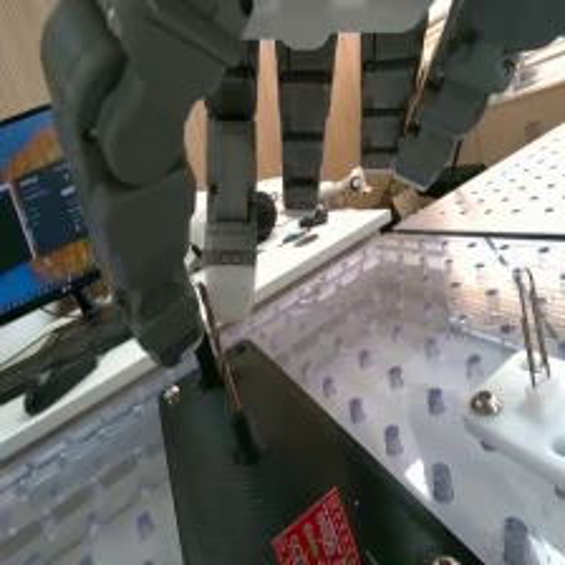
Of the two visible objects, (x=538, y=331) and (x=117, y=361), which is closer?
(x=538, y=331)

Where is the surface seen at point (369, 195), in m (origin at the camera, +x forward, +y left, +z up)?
(3.049, -0.735, 0.570)

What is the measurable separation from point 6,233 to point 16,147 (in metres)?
0.148

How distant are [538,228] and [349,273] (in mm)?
140

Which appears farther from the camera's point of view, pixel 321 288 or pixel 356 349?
pixel 321 288

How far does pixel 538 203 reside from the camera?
0.907ft

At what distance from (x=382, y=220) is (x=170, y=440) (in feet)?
1.974

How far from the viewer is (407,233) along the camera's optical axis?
0.344 meters

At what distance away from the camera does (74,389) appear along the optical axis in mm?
526

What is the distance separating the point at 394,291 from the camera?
246mm

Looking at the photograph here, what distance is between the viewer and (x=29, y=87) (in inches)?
81.37

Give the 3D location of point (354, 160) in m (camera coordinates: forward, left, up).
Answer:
(2.929, -0.578, 0.773)

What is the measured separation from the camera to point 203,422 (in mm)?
180

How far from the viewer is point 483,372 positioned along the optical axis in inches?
5.85

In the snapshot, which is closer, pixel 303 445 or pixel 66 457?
pixel 303 445

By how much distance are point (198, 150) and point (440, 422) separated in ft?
7.746

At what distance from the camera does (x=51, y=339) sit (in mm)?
804

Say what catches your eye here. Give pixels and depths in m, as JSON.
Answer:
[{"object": "black plate", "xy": [334, 460], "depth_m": 0.127}, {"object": "red label", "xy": [319, 535], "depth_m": 0.086}]
